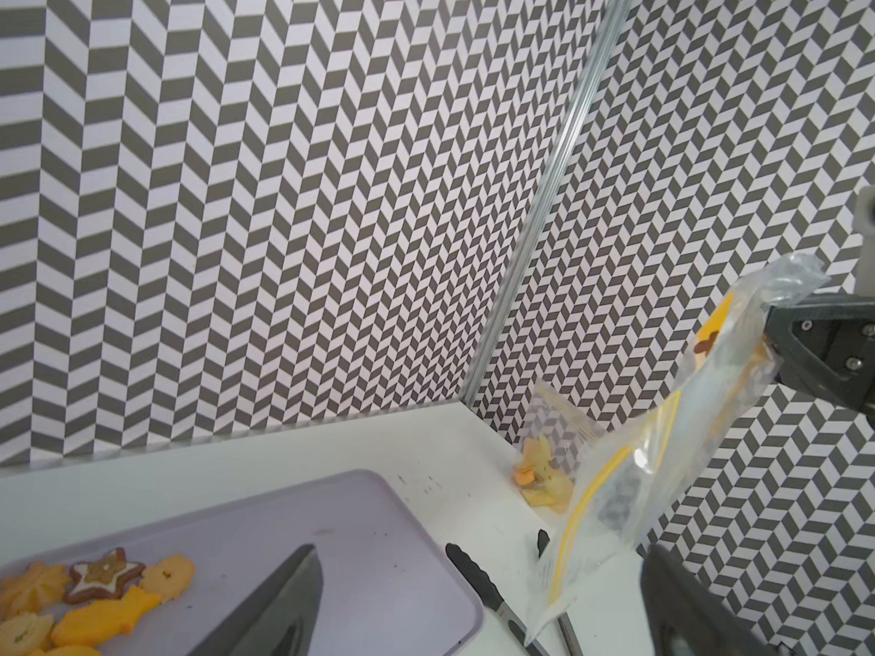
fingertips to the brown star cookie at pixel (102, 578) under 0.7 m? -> yes
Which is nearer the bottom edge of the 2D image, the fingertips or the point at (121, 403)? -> the fingertips
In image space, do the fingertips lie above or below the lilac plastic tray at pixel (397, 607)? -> above
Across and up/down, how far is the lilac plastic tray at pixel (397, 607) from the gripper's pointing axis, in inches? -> 2.7 in to the left and 14.1 in down
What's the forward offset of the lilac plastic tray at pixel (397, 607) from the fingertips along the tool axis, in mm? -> 192 mm
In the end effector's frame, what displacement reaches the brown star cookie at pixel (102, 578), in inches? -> 12.2 in to the left, 9.4 in down and 5.8 in forward
